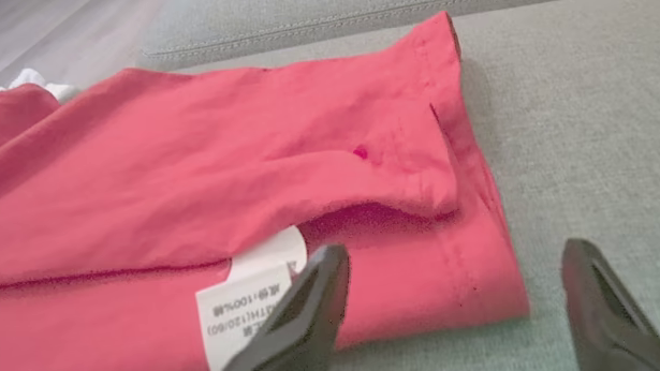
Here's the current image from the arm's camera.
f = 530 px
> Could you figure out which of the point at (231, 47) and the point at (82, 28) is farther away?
point at (82, 28)
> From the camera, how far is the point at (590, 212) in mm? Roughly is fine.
154
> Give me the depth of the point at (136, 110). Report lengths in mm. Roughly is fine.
281
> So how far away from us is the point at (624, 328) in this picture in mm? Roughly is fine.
75
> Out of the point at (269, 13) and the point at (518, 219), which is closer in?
point at (518, 219)
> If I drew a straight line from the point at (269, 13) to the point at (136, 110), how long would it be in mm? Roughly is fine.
281
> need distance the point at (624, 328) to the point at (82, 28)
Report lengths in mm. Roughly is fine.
2197
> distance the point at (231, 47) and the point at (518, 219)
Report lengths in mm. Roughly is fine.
420
